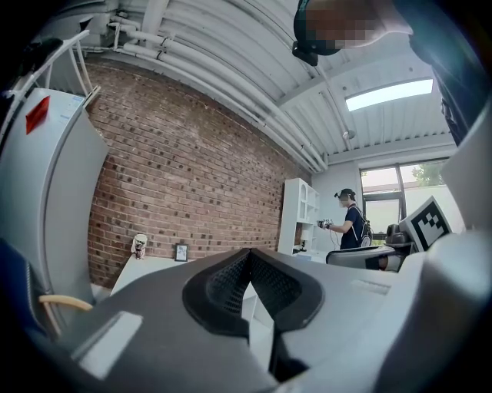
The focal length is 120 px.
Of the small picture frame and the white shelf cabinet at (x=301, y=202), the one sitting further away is the white shelf cabinet.
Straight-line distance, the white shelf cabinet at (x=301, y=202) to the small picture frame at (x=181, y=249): 158.1cm.
